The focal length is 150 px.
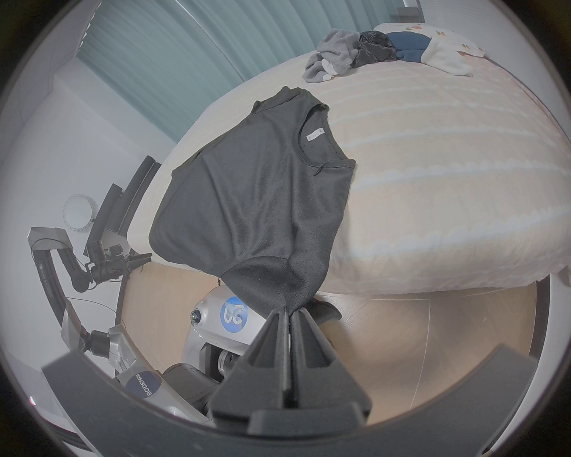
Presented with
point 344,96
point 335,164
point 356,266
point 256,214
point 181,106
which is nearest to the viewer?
point 356,266

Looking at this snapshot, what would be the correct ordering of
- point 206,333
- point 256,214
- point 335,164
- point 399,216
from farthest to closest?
point 206,333, point 256,214, point 335,164, point 399,216

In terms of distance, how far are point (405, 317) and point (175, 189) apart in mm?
844

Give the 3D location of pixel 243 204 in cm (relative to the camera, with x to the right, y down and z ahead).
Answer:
(-6.5, -3.7, 23.2)

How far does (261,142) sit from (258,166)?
2.69 inches

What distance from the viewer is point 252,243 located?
193 millimetres

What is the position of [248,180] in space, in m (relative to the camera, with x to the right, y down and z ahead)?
(-0.063, -0.083, 0.251)

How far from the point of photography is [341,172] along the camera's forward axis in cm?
17.1

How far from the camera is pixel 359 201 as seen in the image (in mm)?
155

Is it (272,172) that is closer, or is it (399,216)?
(399,216)

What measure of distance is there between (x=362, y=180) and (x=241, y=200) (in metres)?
0.18

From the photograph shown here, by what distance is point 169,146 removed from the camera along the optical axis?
2.15 m

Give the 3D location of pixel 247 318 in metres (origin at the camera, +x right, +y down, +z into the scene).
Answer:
(-0.090, 0.214, 0.333)

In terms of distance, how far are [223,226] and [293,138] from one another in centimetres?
19.1

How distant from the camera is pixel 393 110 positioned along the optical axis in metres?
0.18

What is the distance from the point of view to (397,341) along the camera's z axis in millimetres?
344

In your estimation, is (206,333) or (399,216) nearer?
(399,216)

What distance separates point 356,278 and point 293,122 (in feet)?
0.99

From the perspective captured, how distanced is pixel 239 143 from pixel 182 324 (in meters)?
1.09

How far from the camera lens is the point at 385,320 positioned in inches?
15.43

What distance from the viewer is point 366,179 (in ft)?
0.53

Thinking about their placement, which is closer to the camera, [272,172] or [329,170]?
[329,170]

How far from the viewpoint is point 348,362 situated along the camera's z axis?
379mm
